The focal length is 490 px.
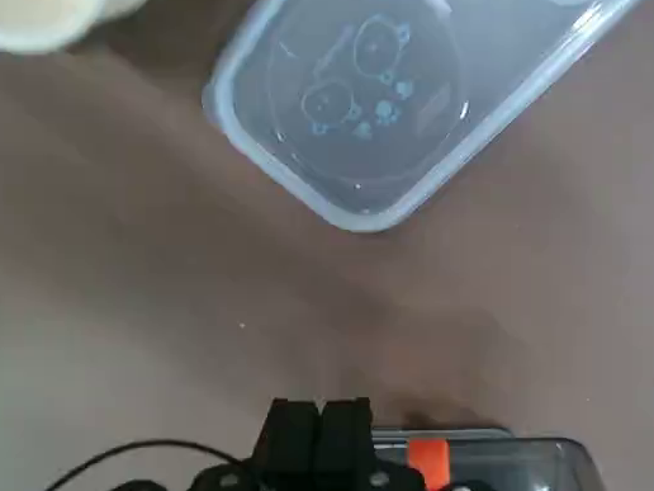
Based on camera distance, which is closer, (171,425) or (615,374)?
(615,374)

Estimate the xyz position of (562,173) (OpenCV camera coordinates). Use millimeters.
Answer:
(115, -35, 235)

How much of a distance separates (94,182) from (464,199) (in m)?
0.195

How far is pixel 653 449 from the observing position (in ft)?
1.047

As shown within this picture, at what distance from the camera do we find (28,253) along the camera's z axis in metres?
0.297

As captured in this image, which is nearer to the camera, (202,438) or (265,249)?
(265,249)

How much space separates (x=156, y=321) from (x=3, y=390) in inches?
5.88

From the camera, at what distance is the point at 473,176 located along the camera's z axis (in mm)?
241

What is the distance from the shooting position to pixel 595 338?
28.0cm

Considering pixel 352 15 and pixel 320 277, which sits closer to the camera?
pixel 352 15

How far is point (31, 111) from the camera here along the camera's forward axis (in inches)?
9.94

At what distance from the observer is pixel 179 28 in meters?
0.225

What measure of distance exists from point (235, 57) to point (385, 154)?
8.2 centimetres

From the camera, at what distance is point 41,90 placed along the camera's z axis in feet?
0.809

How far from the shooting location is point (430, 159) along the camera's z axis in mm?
239

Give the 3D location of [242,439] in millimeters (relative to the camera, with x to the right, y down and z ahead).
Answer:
(-62, 144, 360)

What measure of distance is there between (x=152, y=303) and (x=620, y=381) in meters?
0.296
